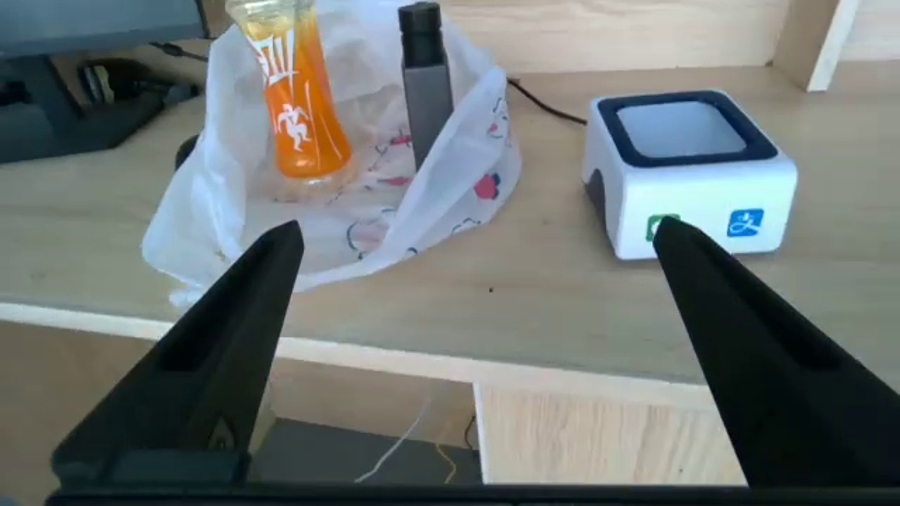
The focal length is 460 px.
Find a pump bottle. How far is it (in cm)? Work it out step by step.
Position in the image: (426, 70)
Opposite edges: (404, 87), (448, 82)
Apparent size = sqrt((448 - 404)^2 + (87 - 82)^2) = 44 px
True size ≈ 3.5 cm
Depth = focal length * true size / apparent size = 460 * 3.5 / 44 = 36.6 cm
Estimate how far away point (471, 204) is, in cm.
34.3
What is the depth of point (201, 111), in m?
0.66
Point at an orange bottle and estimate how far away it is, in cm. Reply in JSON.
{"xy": [288, 92], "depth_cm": 36.8}
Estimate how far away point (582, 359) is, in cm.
25.5
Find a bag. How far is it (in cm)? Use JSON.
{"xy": [408, 211], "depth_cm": 30.8}
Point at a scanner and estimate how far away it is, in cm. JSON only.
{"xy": [691, 167], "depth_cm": 27.8}
